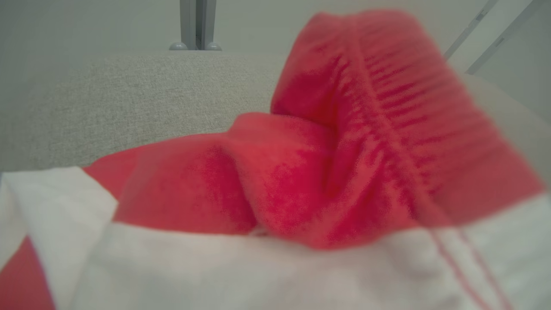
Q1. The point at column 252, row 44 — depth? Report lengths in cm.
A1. 56.4 cm

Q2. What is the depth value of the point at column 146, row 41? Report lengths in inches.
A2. 17.4 in

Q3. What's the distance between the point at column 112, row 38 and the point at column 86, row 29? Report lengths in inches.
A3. 1.7 in

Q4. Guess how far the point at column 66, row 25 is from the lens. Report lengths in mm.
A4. 358 mm

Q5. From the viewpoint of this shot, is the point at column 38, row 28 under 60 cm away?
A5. yep

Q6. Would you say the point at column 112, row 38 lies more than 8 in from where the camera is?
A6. yep

